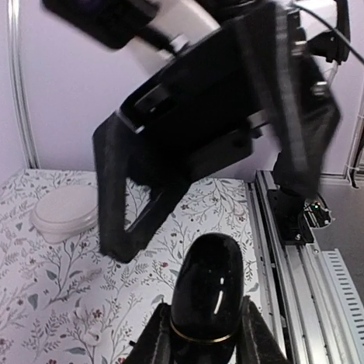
<question>So how far is the surface at (249, 234) from the glossy black charging case near (208, 291)?</question>
<answer>44.8 cm.</answer>
<question>So how far is the surface at (265, 273) from the surface at (14, 72)?</question>
<answer>86.1 cm.</answer>
<question>So how far is the surface at (118, 102) from the surface at (359, 173)?</question>
<answer>77.8 cm.</answer>
<question>So how far is the surface at (214, 217) from the surface at (151, 268)?</question>
<answer>19.0 cm.</answer>
<question>Which is closer: the surface at (359, 173), the glossy black charging case near (208, 291)?</question>
<answer>The glossy black charging case near (208, 291).</answer>
<question>Does the surface at (265, 273) lie beyond 81 cm of the camera? Reply YES or NO.</question>
<answer>NO.</answer>
<question>So how far away from us is the surface at (118, 102) in this picture?</question>
<answer>69.7 cm.</answer>
